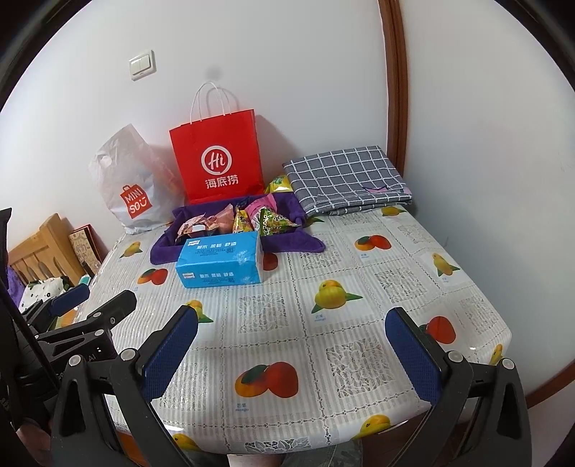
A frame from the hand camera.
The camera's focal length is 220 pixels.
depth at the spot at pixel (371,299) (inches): 13.4
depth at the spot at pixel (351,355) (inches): 10.5
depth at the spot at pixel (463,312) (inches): 11.0
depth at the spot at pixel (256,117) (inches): 23.2
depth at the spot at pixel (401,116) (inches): 23.1
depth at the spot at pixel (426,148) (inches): 21.5
